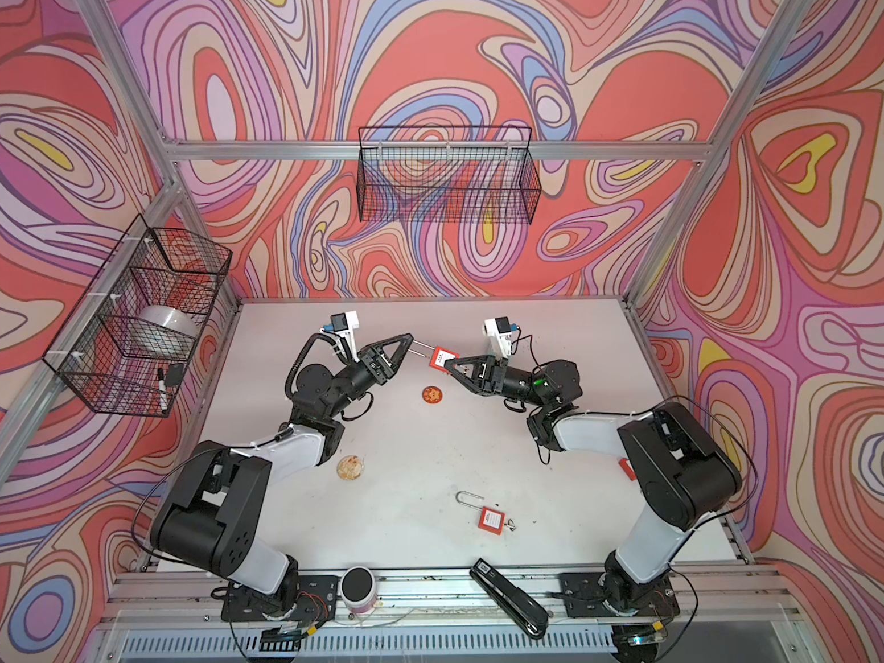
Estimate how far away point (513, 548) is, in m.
0.810
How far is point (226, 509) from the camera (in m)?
0.451
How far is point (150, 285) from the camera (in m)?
0.779
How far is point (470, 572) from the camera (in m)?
0.770
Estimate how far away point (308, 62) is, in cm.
82.3
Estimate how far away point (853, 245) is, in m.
0.643
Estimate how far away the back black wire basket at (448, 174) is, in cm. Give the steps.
True size: about 23.7 cm
Opposite edges: (448, 126), (448, 223)
Size in pixels = 223 - 126 = 97 px
Focal length: about 420 px
Depth = focal length * true size / size in pixels = 420 * 23.7 / 97 = 102.6 cm
